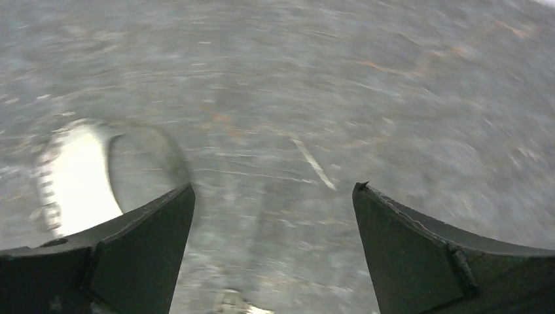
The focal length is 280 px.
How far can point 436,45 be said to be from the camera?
34.3 cm

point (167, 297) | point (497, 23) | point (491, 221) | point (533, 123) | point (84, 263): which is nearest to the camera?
point (84, 263)

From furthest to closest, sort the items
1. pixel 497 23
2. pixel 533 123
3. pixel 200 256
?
pixel 497 23 → pixel 533 123 → pixel 200 256

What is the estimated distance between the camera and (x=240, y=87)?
296 mm

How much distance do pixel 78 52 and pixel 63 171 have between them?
123mm

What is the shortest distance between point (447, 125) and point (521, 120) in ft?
0.325

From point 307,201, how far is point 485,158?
0.691 ft

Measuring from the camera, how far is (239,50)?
307 millimetres

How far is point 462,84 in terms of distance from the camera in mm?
333

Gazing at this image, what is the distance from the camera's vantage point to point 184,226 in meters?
0.134

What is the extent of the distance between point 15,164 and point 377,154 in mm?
345

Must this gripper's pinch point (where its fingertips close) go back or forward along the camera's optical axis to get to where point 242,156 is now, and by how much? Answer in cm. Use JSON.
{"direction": "forward", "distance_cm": 13.0}

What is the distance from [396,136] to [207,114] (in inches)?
7.94

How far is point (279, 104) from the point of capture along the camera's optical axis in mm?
298

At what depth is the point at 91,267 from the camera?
0.067 m

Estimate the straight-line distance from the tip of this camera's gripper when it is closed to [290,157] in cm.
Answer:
13.7

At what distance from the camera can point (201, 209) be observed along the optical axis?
262 mm

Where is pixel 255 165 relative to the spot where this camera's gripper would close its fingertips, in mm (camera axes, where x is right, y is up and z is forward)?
(-19, 10, 129)

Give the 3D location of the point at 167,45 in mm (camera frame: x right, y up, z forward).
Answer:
(-115, 119, 298)

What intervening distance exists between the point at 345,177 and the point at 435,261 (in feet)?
0.707

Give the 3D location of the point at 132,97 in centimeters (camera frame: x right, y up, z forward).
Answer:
(-14.3, 6.1, 28.0)

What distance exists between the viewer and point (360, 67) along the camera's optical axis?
1.053 feet

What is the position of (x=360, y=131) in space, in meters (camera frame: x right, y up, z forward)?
(0.090, 0.029, 0.301)

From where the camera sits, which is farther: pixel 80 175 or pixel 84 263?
pixel 80 175

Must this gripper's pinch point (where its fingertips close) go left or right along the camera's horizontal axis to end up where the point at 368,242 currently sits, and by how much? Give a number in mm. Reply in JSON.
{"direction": "right", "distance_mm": 43}

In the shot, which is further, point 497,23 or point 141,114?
point 497,23

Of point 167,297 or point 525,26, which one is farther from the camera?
point 525,26
